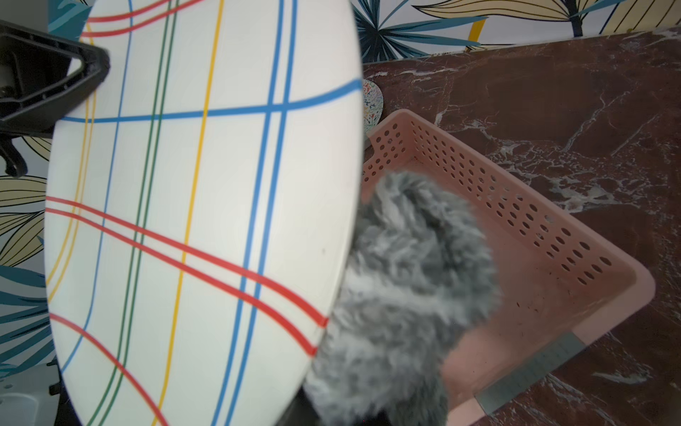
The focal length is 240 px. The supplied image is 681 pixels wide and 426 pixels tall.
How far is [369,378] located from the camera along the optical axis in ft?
0.206

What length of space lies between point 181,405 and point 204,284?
0.165ft

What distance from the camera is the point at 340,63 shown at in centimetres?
7.1

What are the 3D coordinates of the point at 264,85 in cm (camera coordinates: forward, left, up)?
(8.9, 2.6, 4.3)

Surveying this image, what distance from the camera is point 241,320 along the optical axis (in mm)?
88

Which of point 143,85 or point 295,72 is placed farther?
point 143,85

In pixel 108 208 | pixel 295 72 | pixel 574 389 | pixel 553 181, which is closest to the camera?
pixel 295 72

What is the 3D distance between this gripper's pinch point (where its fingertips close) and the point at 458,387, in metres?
0.222

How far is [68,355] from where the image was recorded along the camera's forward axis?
0.508 ft

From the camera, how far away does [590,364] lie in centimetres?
21.0

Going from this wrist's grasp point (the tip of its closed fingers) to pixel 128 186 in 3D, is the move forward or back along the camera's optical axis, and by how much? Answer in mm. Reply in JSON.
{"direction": "forward", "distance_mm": 42}

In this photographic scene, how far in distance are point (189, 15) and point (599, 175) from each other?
409 mm

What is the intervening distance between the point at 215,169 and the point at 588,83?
480 millimetres

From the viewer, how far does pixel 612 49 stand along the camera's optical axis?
33.3 centimetres

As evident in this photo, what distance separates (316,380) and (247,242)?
0.048 m

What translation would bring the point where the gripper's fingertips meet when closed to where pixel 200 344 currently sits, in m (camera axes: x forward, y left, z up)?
(0.006, 0.057, -0.003)

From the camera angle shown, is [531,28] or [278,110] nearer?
[278,110]

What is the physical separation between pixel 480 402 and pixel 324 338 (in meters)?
0.174

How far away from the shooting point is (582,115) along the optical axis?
311 millimetres

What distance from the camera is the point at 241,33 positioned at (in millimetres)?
99

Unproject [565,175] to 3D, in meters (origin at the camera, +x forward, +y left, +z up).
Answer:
(0.287, -0.278, 0.038)

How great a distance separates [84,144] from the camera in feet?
0.548

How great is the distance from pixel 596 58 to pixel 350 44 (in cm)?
47.9

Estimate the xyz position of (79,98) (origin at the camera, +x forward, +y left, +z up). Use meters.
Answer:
(0.166, 0.177, 0.072)

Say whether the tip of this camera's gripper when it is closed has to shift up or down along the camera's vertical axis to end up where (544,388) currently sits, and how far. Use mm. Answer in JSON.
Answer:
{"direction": "down", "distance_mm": 100}

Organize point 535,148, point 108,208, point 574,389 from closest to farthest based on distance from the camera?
point 108,208 → point 574,389 → point 535,148
